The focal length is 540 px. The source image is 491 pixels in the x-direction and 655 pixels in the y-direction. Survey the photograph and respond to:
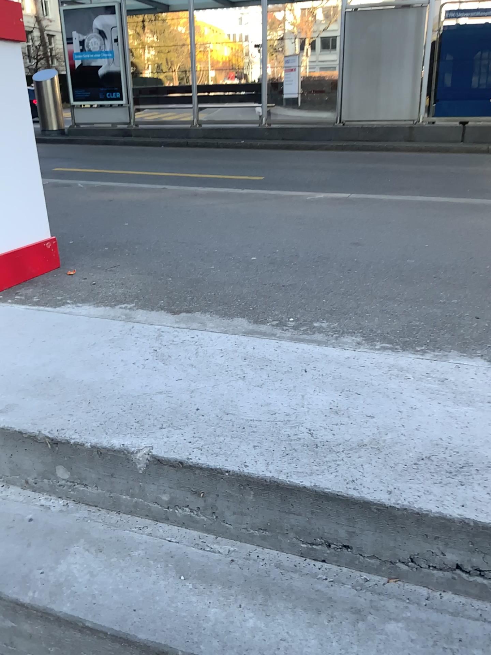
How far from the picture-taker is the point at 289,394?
1392mm

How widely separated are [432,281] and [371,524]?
4.77ft

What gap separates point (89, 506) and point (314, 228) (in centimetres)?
236

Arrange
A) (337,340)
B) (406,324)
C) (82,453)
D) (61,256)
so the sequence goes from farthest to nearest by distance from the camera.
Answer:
(61,256) > (406,324) > (337,340) > (82,453)

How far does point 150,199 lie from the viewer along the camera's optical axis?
4215 millimetres

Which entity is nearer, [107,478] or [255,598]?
[255,598]

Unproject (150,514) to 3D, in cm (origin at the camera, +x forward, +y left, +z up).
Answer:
(123, 21, -44)

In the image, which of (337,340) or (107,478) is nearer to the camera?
(107,478)

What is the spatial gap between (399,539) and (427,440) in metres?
0.25

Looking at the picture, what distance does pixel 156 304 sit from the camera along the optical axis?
2039mm

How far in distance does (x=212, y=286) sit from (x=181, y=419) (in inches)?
40.1

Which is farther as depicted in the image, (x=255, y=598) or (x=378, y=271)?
(x=378, y=271)

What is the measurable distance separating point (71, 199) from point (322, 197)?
6.42ft

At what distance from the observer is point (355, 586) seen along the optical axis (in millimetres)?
1045

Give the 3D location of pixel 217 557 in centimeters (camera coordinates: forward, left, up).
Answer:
(111, 6, -49)

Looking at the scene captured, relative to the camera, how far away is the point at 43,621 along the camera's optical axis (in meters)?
1.05

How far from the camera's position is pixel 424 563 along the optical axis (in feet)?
3.38

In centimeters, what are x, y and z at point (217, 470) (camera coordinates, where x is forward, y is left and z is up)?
(114, 6, -31)

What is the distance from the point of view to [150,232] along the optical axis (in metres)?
3.17

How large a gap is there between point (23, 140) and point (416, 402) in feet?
6.32

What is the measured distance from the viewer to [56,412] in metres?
1.34

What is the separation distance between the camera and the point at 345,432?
4.03 ft

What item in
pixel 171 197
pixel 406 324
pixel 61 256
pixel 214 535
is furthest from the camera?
pixel 171 197
